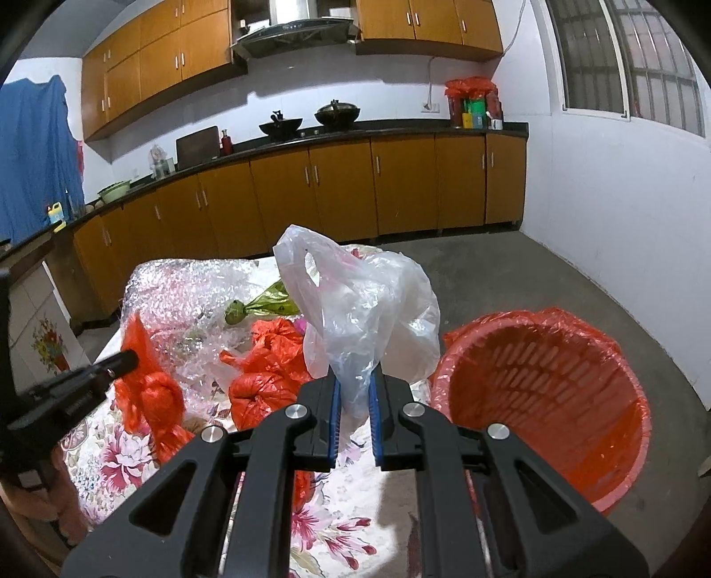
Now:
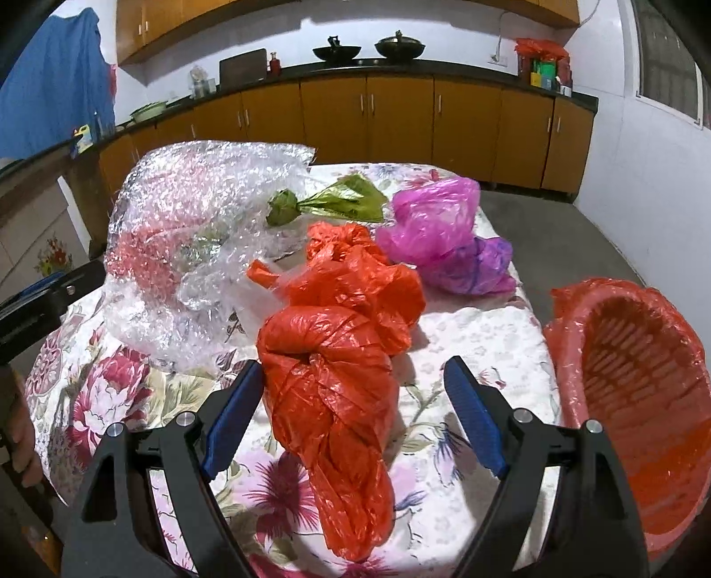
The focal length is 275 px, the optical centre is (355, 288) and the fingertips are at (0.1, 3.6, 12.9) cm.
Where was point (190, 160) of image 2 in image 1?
[170, 276]
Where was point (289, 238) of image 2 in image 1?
[241, 333]
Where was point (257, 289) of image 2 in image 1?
[225, 366]
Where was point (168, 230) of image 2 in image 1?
[165, 330]
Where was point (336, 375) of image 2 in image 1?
[267, 404]
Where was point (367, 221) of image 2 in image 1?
[290, 314]
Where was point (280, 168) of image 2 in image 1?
[230, 289]
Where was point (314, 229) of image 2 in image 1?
[255, 326]
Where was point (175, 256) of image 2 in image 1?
[173, 349]
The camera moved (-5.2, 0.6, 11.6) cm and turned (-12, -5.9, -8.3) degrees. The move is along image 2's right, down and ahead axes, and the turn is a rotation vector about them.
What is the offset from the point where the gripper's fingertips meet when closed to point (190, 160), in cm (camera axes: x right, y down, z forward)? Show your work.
Same point in image 1: (170, 276)
Lens distortion: too large to triangulate
Estimated depth ≈ 20.9 cm
Right of the camera ≈ -15.9 cm
Down from the camera ≈ -12.4 cm
From the fingertips = (right, down, depth) − fingertips = (-15.9, -12.4, 20.9) − (0.1, 3.6, 12.9) = (-16.0, -16.0, 8.0) cm
Between the fingers? no
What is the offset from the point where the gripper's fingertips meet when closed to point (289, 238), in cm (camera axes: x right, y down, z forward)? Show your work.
Same point in image 1: (241, 333)
Lens distortion: too large to triangulate
Estimated depth ≈ 18.2 cm
Right of the camera ≈ -4.5 cm
Down from the camera ≈ -3.4 cm
From the fingertips = (right, down, depth) − fingertips = (-4.5, -3.4, 18.2) − (0.1, 3.6, 12.9) = (-4.6, -7.0, 5.3) cm
Between the fingers? no
